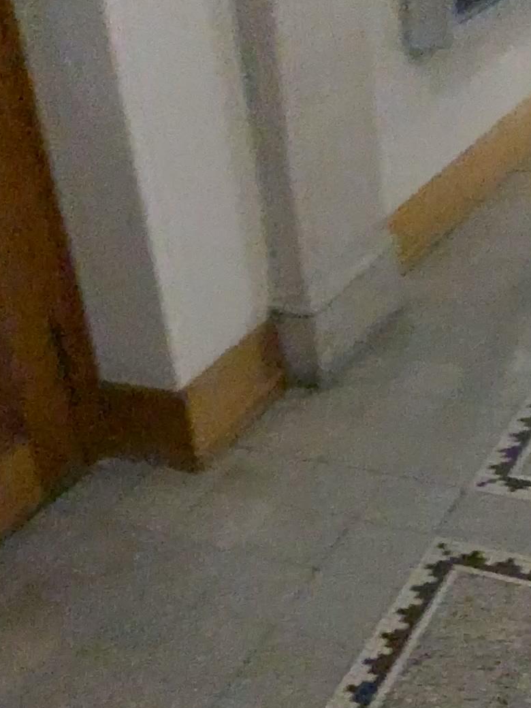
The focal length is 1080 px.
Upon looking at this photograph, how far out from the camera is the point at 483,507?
2.52 metres

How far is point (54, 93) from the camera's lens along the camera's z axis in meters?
2.52

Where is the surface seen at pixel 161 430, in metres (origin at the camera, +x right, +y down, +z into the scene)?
(-0.27, 0.20, 2.81)

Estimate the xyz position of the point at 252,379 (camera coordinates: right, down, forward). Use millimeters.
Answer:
(-35, 73, 3076)

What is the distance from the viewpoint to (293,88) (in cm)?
295

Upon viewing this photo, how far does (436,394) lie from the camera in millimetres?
3030

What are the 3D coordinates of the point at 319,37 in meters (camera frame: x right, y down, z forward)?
(0.16, -0.91, 3.13)

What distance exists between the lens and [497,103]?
483 cm

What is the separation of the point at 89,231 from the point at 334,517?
90 cm

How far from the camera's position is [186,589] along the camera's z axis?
2397 millimetres

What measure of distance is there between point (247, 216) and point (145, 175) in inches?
19.1

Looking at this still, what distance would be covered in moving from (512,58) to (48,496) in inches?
128

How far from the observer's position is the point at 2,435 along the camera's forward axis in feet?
8.68

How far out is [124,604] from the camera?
7.79ft

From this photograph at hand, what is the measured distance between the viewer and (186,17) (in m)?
2.69
